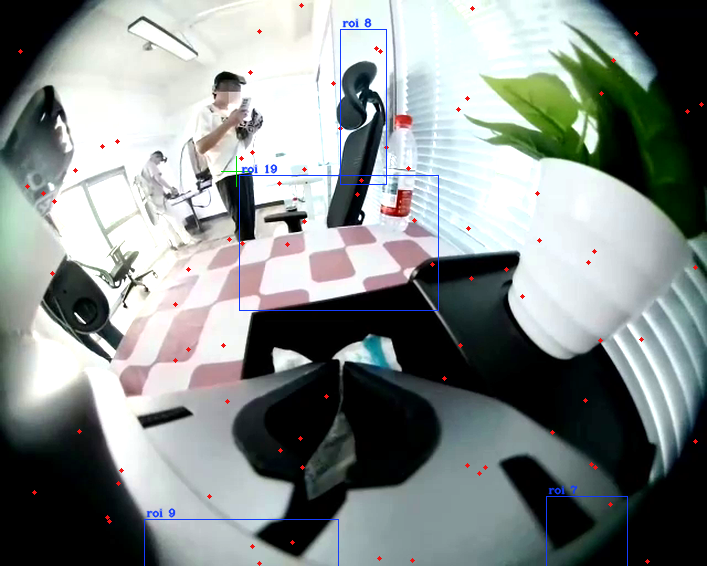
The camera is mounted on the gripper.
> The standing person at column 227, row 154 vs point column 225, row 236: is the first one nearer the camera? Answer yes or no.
Yes
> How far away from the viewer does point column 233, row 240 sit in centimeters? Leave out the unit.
212.2
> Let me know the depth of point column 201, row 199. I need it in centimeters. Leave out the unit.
256.1
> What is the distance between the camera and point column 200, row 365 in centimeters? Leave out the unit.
13.2
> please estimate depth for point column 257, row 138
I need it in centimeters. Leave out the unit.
230.0
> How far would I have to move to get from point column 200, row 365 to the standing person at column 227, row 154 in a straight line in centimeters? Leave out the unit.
144.2
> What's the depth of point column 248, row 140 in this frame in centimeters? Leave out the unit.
100.2
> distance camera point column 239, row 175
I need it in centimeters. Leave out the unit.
100.6
